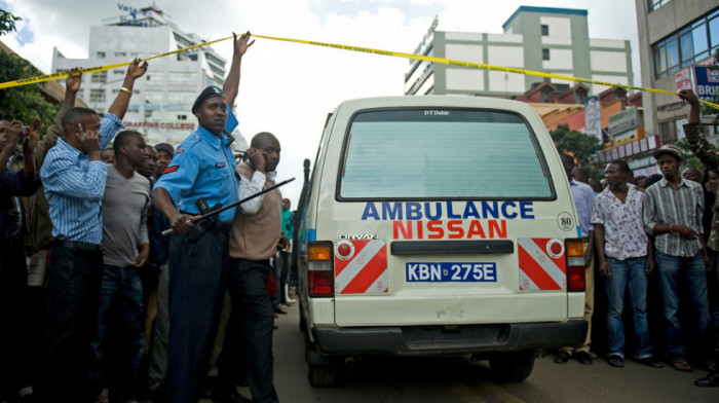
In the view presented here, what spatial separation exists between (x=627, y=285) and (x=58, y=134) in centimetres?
493

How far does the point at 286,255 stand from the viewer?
10.8m

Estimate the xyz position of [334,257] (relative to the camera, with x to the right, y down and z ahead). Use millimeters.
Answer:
(-144, 320, 3127)

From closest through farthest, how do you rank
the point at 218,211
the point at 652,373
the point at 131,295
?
the point at 218,211 → the point at 131,295 → the point at 652,373

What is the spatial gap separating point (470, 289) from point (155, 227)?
7.96 ft

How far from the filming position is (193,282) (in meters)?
2.90

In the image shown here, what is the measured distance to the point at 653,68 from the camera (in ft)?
85.0

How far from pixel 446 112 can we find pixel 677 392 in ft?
8.56

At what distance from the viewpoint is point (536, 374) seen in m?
4.43

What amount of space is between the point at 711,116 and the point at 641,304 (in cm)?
1121

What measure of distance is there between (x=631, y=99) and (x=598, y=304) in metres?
34.4

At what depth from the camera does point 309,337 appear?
3.51 m

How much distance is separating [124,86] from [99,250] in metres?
1.23

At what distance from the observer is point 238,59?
4035 mm

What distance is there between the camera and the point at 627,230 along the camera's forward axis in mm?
5051

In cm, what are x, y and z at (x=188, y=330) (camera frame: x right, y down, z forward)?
(-90, 68, 289)

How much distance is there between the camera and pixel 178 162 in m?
3.03

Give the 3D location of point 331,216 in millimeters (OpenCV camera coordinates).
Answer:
(-164, 86, 3170)

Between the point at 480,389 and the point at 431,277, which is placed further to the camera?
the point at 480,389

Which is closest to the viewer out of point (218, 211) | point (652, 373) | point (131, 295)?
point (218, 211)

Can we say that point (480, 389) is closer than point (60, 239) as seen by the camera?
No

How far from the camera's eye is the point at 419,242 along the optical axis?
3.15 meters
